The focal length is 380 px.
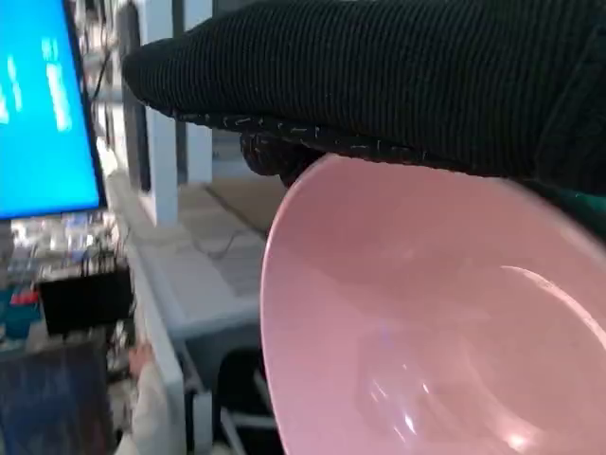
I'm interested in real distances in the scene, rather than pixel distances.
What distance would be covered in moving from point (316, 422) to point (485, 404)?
8.1 cm

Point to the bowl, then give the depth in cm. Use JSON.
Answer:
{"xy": [417, 323], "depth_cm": 19.2}

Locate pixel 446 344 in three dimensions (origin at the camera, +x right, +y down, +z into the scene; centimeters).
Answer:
(7.2, 5.9, 18.9)

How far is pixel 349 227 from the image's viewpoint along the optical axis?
156 mm

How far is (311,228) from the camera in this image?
0.157 metres

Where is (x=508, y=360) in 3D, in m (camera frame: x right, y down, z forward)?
(0.090, 0.058, 0.165)

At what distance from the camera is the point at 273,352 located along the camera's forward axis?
0.631ft

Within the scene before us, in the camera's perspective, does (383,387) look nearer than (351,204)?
No

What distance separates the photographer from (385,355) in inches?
7.85

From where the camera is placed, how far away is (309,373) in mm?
194

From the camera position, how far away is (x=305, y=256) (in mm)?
171

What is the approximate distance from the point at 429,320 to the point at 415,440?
6.2 cm

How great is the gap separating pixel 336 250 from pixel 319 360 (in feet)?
0.207

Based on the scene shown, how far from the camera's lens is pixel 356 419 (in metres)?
0.195

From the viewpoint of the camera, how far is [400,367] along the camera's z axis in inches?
7.87
